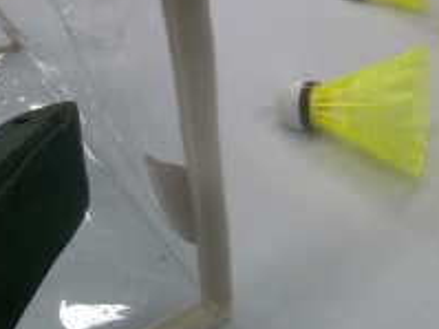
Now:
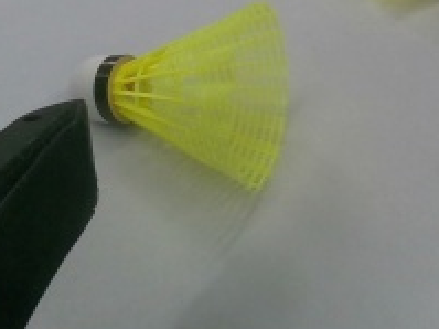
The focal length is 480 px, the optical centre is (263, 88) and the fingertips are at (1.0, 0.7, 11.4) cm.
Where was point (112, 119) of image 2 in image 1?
[308, 126]
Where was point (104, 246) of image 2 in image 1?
[314, 202]
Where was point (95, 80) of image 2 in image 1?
[300, 97]
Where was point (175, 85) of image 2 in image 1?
[357, 102]
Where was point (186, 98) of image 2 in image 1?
[365, 111]
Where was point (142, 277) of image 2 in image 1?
[344, 221]
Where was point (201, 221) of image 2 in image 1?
[378, 194]
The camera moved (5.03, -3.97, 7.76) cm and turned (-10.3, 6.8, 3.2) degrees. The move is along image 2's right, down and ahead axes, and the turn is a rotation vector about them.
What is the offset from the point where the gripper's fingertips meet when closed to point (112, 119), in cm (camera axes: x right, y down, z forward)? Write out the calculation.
Match in image 1: (308, 126)
Lens distortion: small
Without the rotation = (308, 126) rotated by (10.3, -6.8, -3.2) degrees = (250, 38)
Shift in x = 250 - 112 = 138 px
Pixels from centre = 250 - 263 = -13 px
Depth = (focal length × move right - pixels from centre × move ahead) / shift = (480 × 5.03 - (-13) × 7.76) / 138 = (2414.4 - (-100.88)) / 138 = 2515.28 / 138 = 18.2 cm
Right of the camera = (x - centre x) × depth / focal length = (112 - 263) × 18.2 / 480 = -5.7 cm
Down from the camera = (y - centre y) × depth / focal length = (119 - 88) × 18.2 / 480 = 1.2 cm
From the fingertips = (right, down, depth) - fingertips = (-5.7, 1.2, 18.2) - (1.0, 0.7, 11.4) = (-6.7, 0.5, 6.8) cm
Between the fingers? no
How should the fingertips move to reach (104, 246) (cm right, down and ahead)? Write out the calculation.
Match in image 1: (314, 202)
Lens distortion: small
Without the rotation = (314, 202) rotated by (10.3, -6.8, -3.2) degrees = (260, 112)
Shift in x = 260 - 104 = 156 px
Pixels from centre = 260 - 263 = -3 px
Depth = (focal length × move right - pixels from centre × move ahead) / shift = (480 × 5.03 - (-3) × 7.76) / 156 = (2414.4 - (-23.28)) / 156 = 2437.68 / 156 = 15.6 cm
Right of the camera = (x - centre x) × depth / focal length = (104 - 263) × 15.6 / 480 = -5.2 cm
Down from the camera = (y - centre y) × depth / focal length = (246 - 88) × 15.6 / 480 = 5.1 cm
From the fingertips = (right, down, depth) - fingertips = (-5.2, 5.1, 15.6) - (1.0, 0.7, 11.4) = (-6.2, 4.4, 4.2) cm
Between the fingers? no
